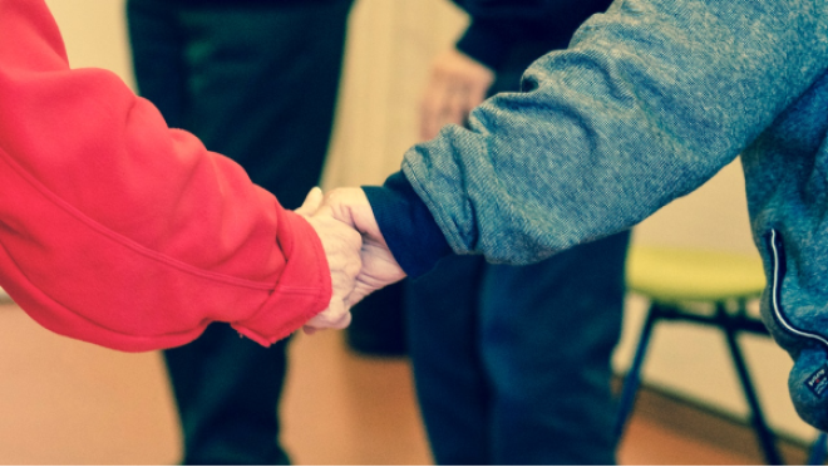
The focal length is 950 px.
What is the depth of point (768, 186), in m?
0.81
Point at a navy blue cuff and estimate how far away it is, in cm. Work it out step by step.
Pixel: (408, 226)
Opposite edges: (385, 181), (432, 269)
Apparent span = √((432 − 385)² + (269 − 181)²) = 100 px
Physical span ≈ 8.2 cm
Depth = focal length × physical span ÷ apparent span = 950 × 8.2 ÷ 100 = 77.9 cm
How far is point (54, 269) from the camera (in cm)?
68.4
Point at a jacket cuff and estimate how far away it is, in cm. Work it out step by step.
Pixel: (292, 285)
Opposite edges: (269, 345), (313, 227)
Apparent span = √((313 − 269)² + (345 − 227)²) = 126 px
Physical span ≈ 10.3 cm
Depth = focal length × physical span ÷ apparent span = 950 × 10.3 ÷ 126 = 77.7 cm
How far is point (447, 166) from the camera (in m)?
0.75
